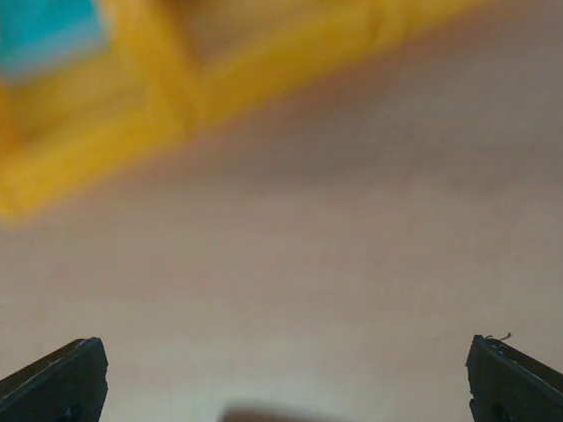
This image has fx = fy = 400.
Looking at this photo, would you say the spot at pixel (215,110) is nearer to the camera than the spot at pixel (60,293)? Yes
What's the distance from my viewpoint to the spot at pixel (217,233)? ~0.233 metres
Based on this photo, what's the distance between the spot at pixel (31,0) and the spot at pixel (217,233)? ~0.180 metres
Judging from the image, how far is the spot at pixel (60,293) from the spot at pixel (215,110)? ~0.148 metres
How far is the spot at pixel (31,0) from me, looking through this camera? ~0.239 metres
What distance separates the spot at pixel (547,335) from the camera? ~0.208 metres
